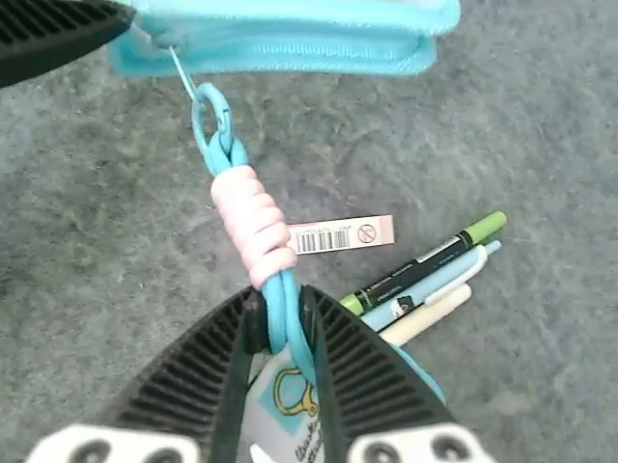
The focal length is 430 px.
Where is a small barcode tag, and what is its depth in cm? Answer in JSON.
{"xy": [338, 235], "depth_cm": 23.5}
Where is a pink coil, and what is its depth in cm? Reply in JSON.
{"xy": [252, 227], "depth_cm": 12.5}
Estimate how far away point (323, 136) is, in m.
0.25
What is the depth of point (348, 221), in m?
0.24
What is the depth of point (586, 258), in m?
0.27
